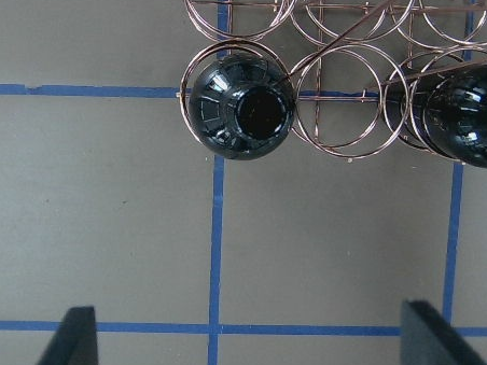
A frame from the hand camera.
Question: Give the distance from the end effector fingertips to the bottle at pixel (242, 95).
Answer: It measures 10 cm.

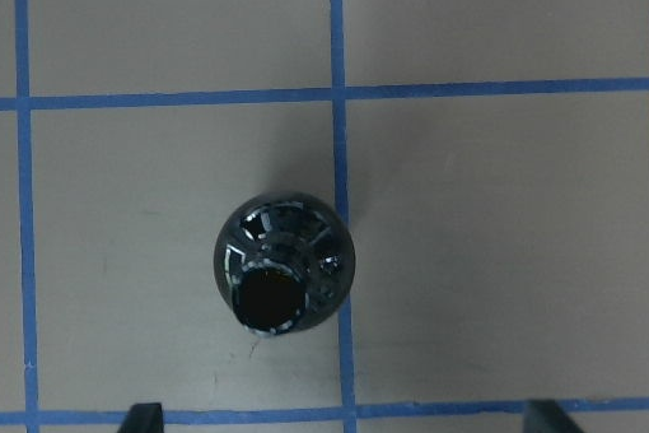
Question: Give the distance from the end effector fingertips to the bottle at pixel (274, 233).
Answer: It measures 13 cm.

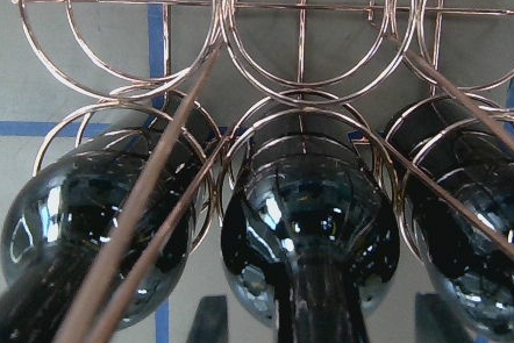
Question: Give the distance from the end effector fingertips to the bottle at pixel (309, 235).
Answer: It measures 3 cm.

